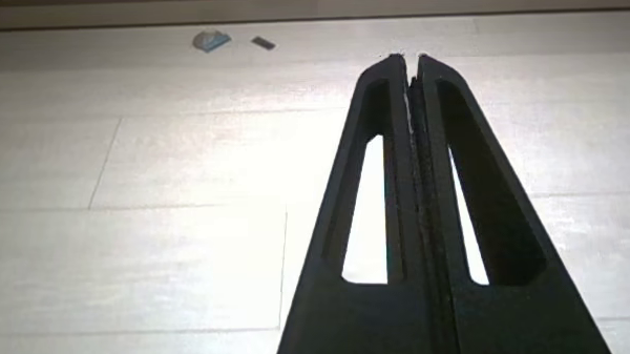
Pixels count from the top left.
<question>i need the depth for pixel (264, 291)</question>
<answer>Pixel (264, 291) sits about 0.882m away.</answer>
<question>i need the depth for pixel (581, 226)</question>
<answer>Pixel (581, 226) sits about 0.916m away.</answer>
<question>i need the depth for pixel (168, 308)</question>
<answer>Pixel (168, 308) sits about 0.877m away.</answer>
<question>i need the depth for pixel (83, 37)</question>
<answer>Pixel (83, 37) sits about 1.273m away.</answer>
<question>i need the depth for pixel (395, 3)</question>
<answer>Pixel (395, 3) sits about 1.229m away.</answer>
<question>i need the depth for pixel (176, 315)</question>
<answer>Pixel (176, 315) sits about 0.869m away.</answer>
